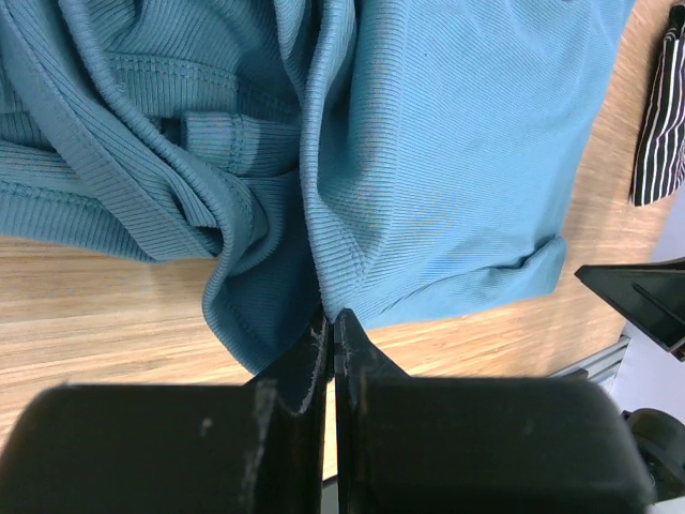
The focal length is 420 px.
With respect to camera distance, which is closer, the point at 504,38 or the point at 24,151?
the point at 24,151

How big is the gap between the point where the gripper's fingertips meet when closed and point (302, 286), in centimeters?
2.4

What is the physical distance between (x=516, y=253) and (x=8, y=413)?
320 millimetres

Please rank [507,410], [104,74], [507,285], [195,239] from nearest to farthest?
[507,410] → [104,74] → [195,239] → [507,285]

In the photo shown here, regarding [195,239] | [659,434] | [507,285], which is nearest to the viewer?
[195,239]

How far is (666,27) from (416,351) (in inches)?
15.77

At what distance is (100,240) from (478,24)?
20.3 cm

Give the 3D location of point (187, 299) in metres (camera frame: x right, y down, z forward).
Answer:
(-0.065, 0.017, 0.176)

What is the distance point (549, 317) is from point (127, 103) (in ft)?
1.48

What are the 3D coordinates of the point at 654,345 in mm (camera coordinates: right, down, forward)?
(528, 146, 706)

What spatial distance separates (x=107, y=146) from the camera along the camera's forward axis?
116 mm

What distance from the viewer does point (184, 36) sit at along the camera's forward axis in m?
0.13

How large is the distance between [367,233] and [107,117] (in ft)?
0.30

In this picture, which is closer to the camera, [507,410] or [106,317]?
[507,410]

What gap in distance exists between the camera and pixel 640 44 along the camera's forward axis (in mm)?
378

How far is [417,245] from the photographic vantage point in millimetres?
235

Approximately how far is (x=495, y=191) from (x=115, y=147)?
0.761 feet

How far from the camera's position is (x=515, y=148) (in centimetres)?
27.8

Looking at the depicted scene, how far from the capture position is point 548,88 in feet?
0.90

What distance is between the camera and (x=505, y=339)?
15.64 inches

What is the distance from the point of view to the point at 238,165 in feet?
0.50

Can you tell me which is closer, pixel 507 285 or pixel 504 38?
pixel 504 38

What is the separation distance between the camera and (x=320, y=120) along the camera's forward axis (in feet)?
0.46

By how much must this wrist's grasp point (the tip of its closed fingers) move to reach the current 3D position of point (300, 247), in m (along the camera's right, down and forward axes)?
(-0.014, -0.023, 0.021)

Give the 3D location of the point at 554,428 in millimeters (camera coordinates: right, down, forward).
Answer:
(16, 13, 32)

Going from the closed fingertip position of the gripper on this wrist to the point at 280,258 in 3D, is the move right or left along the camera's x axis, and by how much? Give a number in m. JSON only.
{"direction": "left", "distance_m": 0.022}

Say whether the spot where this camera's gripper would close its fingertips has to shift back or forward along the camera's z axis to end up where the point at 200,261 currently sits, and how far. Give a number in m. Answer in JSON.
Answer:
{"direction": "forward", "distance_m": 0.024}
